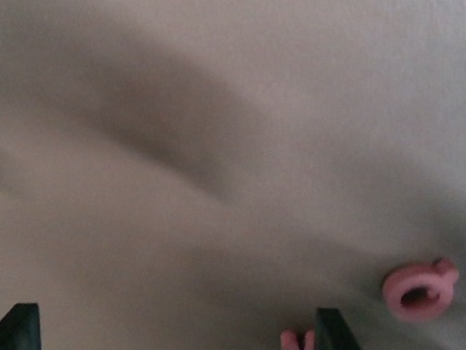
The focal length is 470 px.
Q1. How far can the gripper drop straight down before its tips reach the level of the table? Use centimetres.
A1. 6.3cm

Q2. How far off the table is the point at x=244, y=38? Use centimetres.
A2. 0.0cm

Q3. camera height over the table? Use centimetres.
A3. 17.5cm

